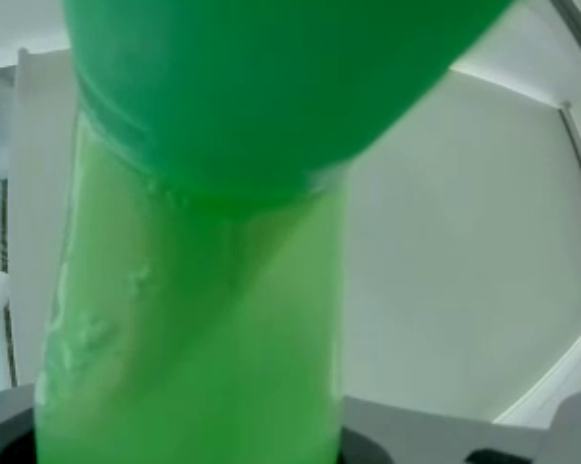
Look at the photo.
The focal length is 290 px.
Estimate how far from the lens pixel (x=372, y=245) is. 0.379 meters
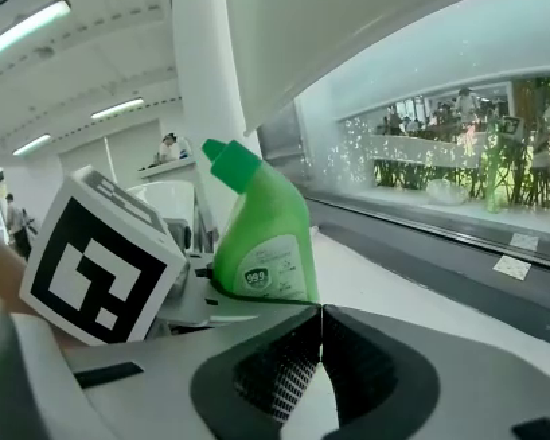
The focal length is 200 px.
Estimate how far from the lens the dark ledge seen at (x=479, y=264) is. 0.178 meters
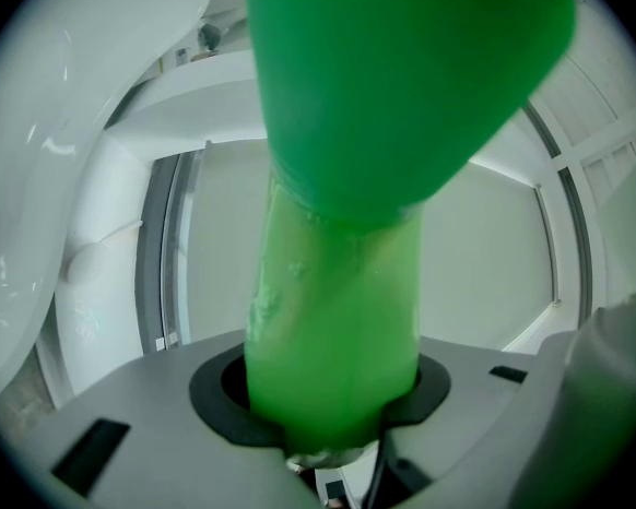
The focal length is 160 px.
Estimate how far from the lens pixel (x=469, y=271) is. 0.316 meters
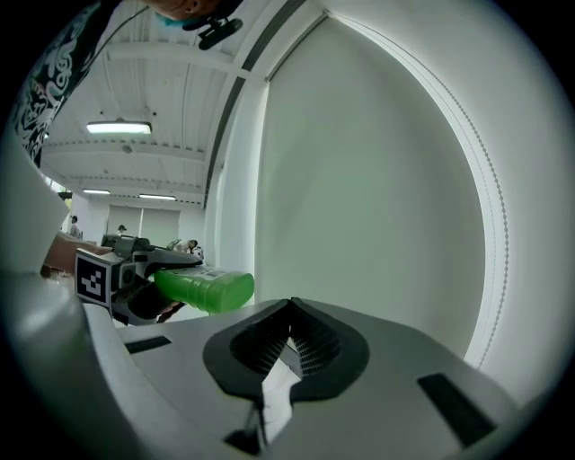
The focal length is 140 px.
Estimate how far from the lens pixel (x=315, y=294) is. 0.262 meters
